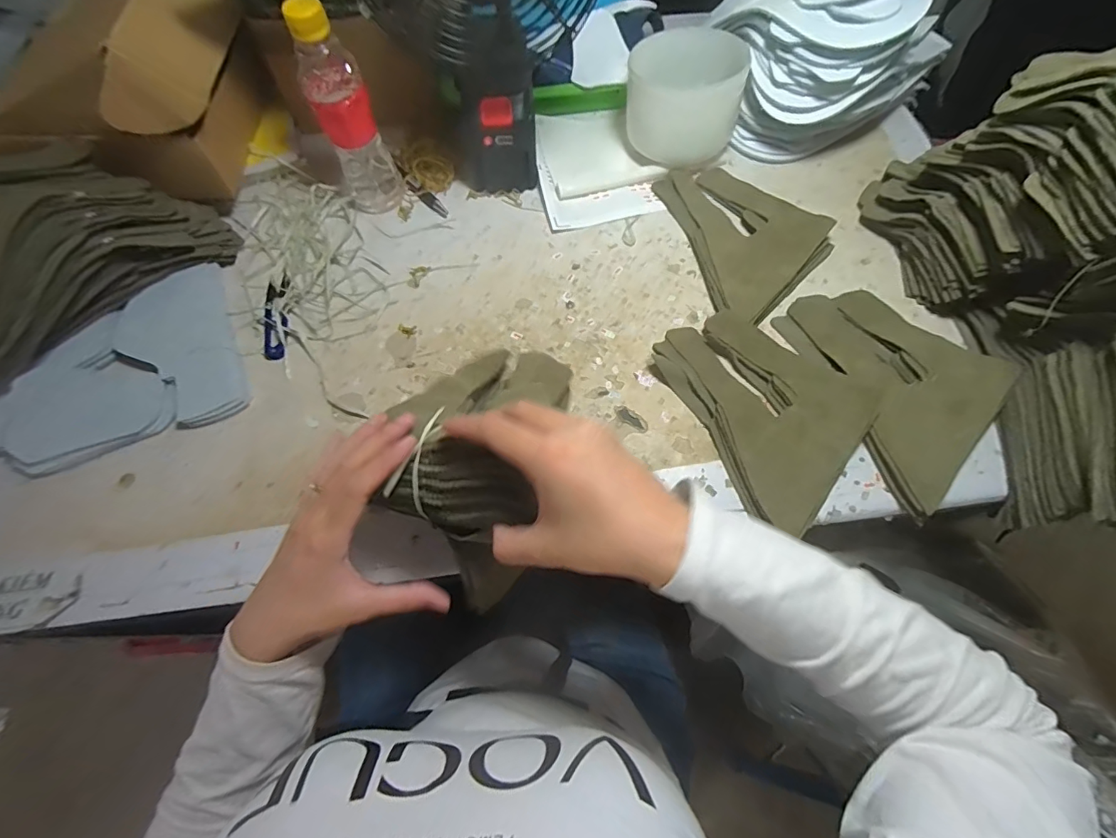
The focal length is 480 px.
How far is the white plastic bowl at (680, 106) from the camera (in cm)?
53.0
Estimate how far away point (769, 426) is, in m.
0.410
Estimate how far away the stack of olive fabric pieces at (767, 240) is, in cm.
50.4
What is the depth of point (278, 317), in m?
0.482
